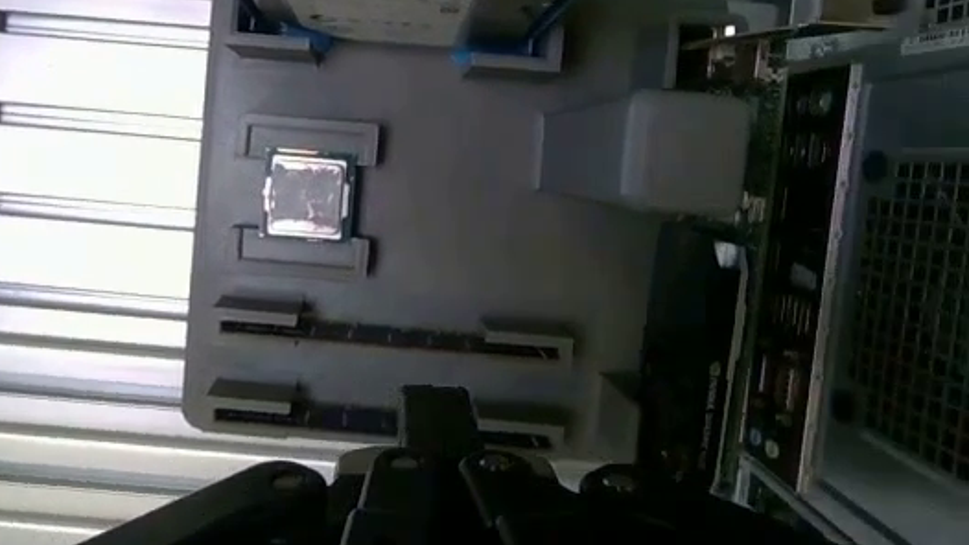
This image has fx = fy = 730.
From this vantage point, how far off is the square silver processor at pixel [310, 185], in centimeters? 29.5 centimeters.
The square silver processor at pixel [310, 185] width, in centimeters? 3.5 centimeters.
